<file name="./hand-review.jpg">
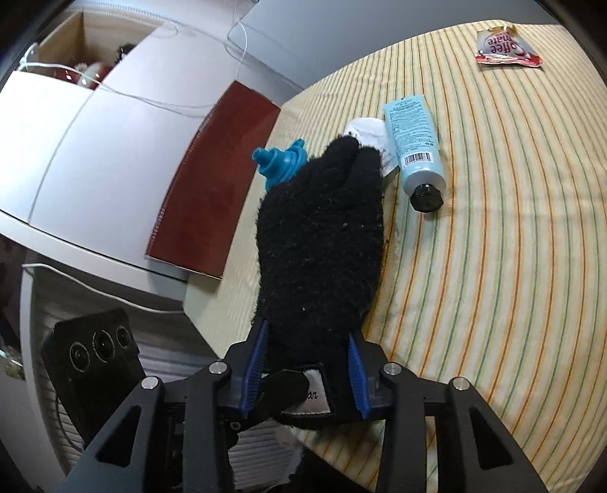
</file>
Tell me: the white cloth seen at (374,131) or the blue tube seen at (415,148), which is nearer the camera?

blue tube

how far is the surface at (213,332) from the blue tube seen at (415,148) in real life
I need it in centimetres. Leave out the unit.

27.8

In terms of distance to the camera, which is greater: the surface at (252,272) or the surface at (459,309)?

surface at (252,272)

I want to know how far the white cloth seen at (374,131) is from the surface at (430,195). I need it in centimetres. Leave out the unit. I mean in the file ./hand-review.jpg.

8.6

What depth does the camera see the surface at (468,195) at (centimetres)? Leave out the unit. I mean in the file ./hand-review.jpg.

9.4

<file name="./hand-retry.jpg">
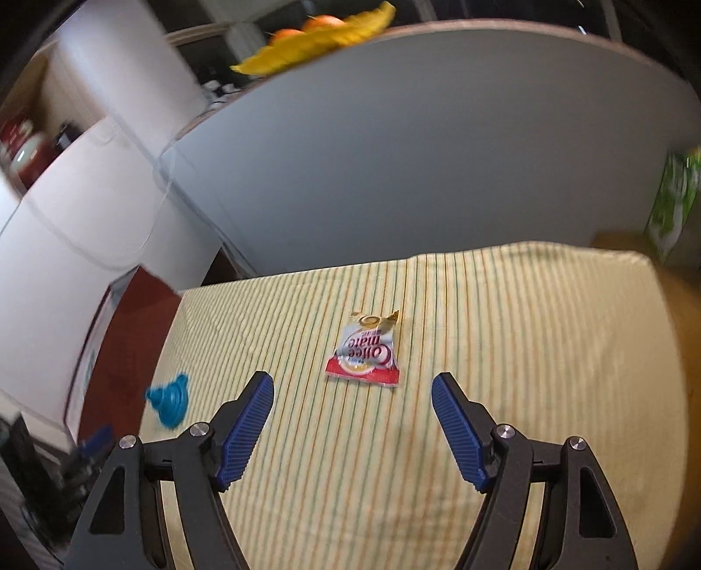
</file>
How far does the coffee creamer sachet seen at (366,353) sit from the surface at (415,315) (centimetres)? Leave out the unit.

5.2

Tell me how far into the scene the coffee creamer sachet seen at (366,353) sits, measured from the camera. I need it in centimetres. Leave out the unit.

21.4

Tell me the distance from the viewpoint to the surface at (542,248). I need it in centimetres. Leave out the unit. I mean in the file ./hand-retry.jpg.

20.5

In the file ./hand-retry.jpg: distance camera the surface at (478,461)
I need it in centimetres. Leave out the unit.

6.3

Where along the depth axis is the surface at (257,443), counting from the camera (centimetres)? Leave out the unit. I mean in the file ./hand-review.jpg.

65.6

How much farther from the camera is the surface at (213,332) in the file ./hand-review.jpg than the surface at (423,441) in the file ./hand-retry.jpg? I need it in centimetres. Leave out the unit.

10.1

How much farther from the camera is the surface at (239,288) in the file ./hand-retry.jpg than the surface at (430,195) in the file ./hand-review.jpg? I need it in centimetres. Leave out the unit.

24.6

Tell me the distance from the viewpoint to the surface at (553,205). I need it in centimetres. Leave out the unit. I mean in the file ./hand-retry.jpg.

41.4

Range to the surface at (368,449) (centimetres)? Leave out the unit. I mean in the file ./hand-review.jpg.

9.0

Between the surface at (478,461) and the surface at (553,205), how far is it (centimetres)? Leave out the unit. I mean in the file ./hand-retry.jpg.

57.0

